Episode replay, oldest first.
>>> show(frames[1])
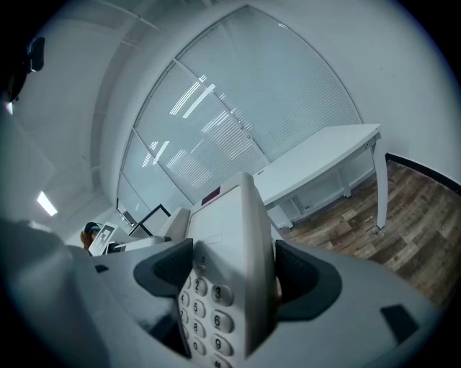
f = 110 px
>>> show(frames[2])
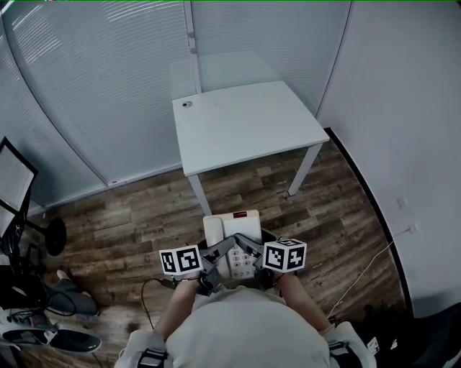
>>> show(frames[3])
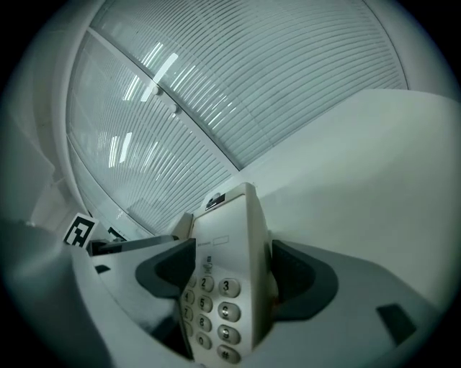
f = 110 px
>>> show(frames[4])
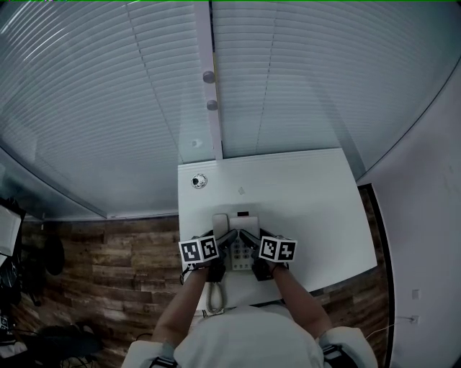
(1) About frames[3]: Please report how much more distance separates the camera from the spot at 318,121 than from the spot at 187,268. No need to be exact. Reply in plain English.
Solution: With the spot at 187,268 set to zero depth, the spot at 318,121 sits at 20 cm.
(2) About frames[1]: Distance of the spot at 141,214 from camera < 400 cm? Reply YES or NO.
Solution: YES
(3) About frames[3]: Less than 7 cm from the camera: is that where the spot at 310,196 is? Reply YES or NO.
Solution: NO
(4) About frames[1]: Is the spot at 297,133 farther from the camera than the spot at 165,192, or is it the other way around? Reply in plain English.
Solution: For the spot at 297,133 versus the spot at 165,192, the deeper object is the spot at 165,192.
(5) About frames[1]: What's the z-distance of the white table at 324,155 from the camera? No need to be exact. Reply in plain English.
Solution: The white table at 324,155 sits 42 cm from the camera.
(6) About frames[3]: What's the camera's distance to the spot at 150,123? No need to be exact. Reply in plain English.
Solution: The scene depth at the spot at 150,123 is 37 cm.
